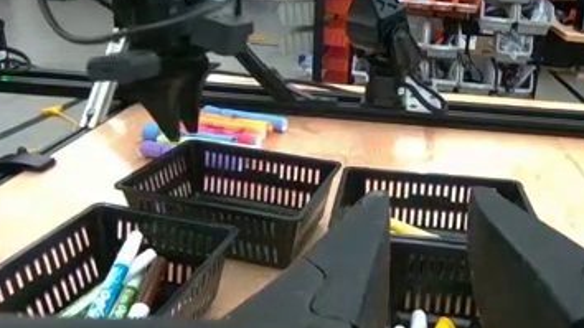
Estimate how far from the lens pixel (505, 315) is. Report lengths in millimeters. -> Around 80 mm.
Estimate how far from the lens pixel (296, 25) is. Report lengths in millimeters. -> Around 2579 mm.
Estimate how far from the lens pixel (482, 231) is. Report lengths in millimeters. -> Around 90 mm.
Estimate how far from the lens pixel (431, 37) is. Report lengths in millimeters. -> Around 2130 mm.
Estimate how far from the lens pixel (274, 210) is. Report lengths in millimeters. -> Around 497 mm.
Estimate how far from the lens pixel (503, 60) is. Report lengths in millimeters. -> Around 2080 mm.
